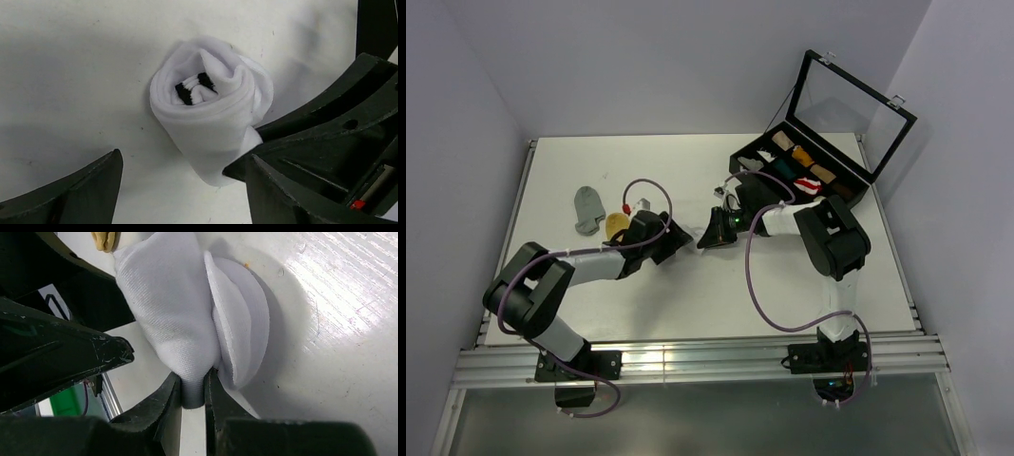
Prompt: Relative to the gripper, how far over to the left or right is the white sock near (210, 106)?
Response: right 0.5 in

Prompt: From the tips of the fingers, how far forward along the approach axis is the white sock near (210, 106)?
Response: 0.5 in

